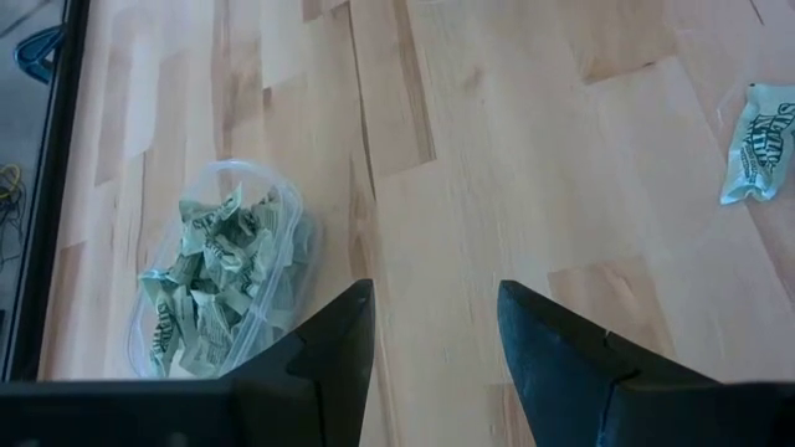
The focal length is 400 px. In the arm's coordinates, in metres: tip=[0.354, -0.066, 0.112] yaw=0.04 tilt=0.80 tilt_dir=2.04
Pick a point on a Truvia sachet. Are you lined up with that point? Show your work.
Truvia sachet: pixel (763, 142)
Spot straight below the gripper: (505, 334)
Offset right in the image ≈ 0.116 m
Offset up in the image ≈ 0.072 m
Image right, in the arm's axes = (cos(yaw), sin(yaw)) = (cos(0.04), sin(0.04)) = (0.999, 0.040)
Image up, in the arm's axes = (-sin(yaw), cos(yaw)) = (-0.040, 0.999)
Move = offset right * image right + offset up * image up = 0.116 * (0.999, 0.040) + 0.072 * (-0.040, 0.999) = (0.113, 0.077) m
Goal = tip + move = (0.354, -0.066) + (0.113, 0.077) = (0.467, 0.011) m
Distance to move = sqrt(0.113^2 + 0.077^2) = 0.137 m
Lined up (within 0.02 m)? 0.137 >= 0.02, so no
